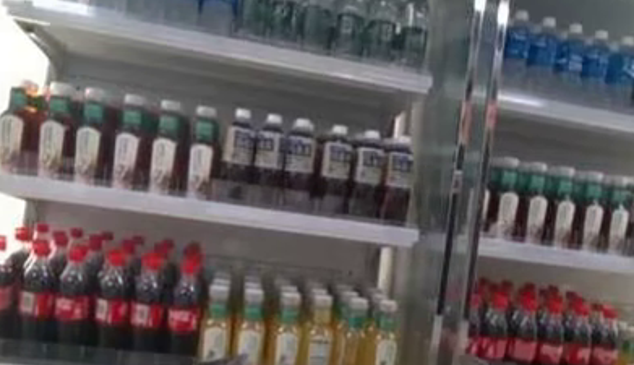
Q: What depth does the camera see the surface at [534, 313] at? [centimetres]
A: 119.2
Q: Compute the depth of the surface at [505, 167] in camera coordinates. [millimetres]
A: 1242
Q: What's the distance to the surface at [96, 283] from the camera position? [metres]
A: 1.041
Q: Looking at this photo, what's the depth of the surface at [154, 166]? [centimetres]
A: 109.3
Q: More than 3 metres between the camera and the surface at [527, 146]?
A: nope
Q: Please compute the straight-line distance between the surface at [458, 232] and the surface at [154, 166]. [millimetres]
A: 619
